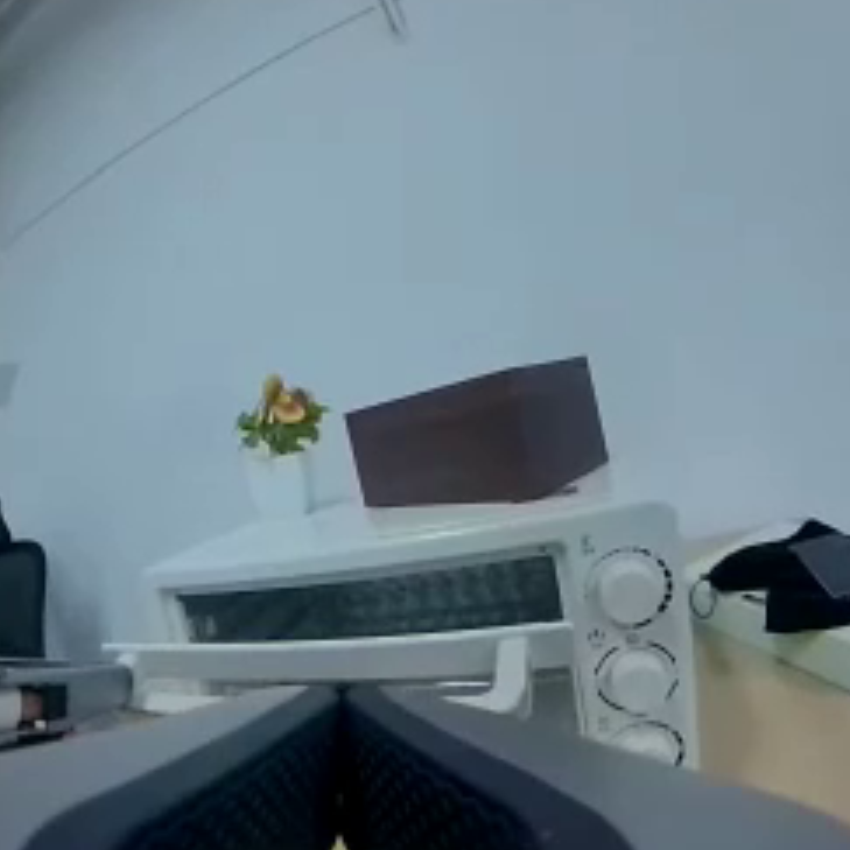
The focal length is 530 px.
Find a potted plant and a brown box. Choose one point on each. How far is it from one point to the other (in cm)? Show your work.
Potted plant: at (285, 425), depth: about 56.2 cm
Brown box: at (508, 435), depth: about 37.6 cm
Gap across the image: about 18.7 cm
Depth gap = 56.2 - 37.6 = 18.6 cm
Distance = sqrt(gap across the image^2 + depth gap^2) = sqrt(18.7^2 + 18.6^2) = 26.4 cm
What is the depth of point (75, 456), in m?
1.639
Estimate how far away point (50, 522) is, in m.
1.728
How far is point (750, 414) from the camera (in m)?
0.901
